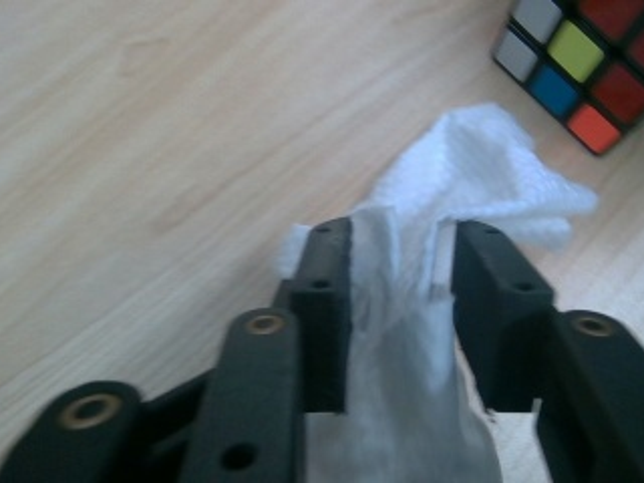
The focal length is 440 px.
Between the spot at pixel column 516, row 85 and the limp tissue seen at column 469, row 182, how far is it?
[1] 5.0 inches [2] 2.3 inches
2

Let me know the depth of the limp tissue seen at column 469, row 182.
[1] 10.7 inches [2] 5.0 inches [3] 22.9 inches [4] 2.3 inches
2

Check whether the spot at pixel column 516, row 349 lies at a greater depth than the spot at pixel column 578, row 304.
[1] Yes [2] No
2

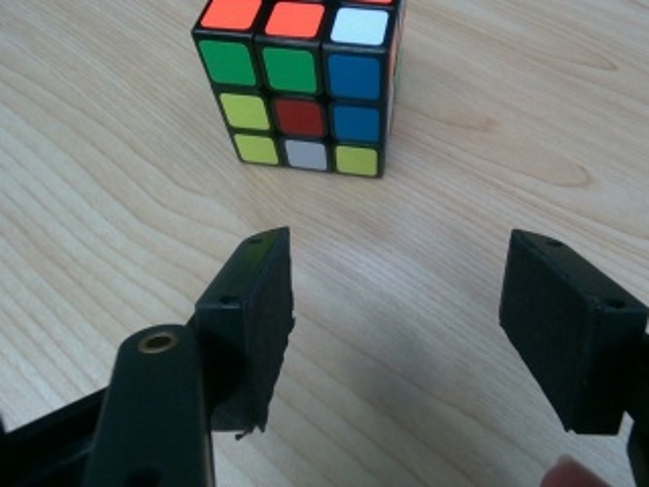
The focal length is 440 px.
Between the spot at pixel column 185, row 98 and the spot at pixel column 485, row 457, how far is it?
[1] 2.1 inches [2] 6.9 inches [3] 3.8 inches
2

Let me know the depth of the wooden table seen at column 47, row 203.
[1] 6.7 inches [2] 3.4 inches
1

Check whether the spot at pixel column 185, row 98 lies at a greater depth than the spot at pixel column 341, row 114.
[1] Yes [2] No
1

